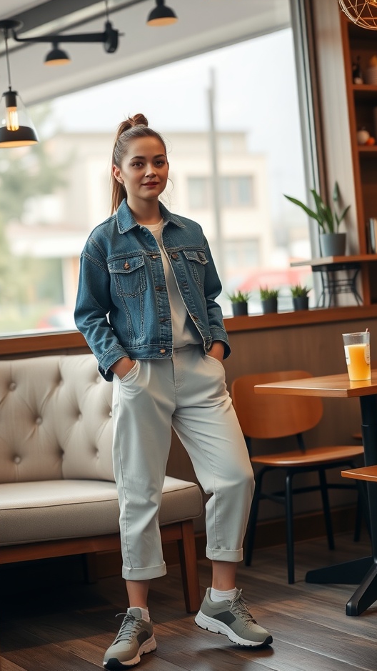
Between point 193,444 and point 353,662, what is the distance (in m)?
0.74

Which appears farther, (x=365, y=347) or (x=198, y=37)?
(x=198, y=37)

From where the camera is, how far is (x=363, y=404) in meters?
2.92

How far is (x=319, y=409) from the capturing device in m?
3.71

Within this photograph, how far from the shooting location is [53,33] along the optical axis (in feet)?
14.1

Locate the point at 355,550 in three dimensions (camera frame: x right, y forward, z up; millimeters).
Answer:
(680, 3560, -877)

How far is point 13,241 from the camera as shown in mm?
3989

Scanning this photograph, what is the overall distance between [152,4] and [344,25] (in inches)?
38.2

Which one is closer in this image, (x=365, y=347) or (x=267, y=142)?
(x=365, y=347)

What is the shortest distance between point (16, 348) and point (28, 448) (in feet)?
1.34

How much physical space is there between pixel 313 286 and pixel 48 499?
202 centimetres

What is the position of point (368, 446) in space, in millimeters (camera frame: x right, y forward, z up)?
(605, 2939, -373)

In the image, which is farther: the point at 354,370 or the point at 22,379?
the point at 22,379

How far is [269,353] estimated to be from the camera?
3.84 meters

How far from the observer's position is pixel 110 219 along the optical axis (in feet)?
8.43

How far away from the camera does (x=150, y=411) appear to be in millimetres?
2453

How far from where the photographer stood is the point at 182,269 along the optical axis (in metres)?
2.53

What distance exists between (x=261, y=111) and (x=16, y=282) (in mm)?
1465

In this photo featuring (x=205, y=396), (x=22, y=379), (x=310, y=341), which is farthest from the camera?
(x=310, y=341)

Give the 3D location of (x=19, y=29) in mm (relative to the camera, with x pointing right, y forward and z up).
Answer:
(-809, 4184, 1465)

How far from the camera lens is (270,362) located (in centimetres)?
384

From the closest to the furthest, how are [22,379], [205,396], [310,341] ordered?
[205,396], [22,379], [310,341]

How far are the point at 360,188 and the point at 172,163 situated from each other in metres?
0.90
